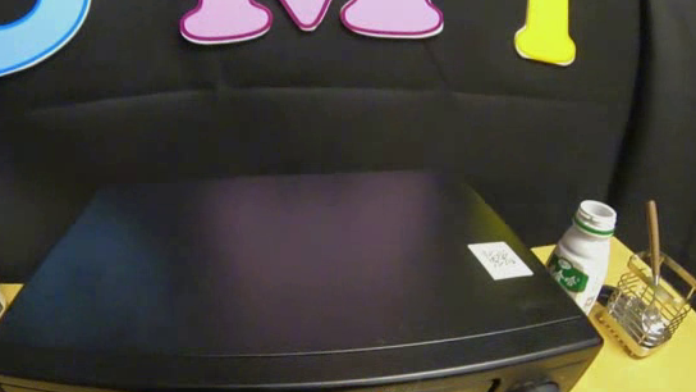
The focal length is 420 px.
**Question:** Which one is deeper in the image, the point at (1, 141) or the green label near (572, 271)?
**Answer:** The point at (1, 141)

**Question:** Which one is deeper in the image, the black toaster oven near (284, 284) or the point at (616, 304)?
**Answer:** The point at (616, 304)

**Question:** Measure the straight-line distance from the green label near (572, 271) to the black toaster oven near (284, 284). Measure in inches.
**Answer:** 11.1 in

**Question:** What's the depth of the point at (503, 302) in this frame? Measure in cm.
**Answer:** 19.6 cm

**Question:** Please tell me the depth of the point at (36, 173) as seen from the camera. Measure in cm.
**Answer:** 47.4 cm

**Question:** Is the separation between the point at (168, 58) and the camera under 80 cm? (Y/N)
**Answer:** Y

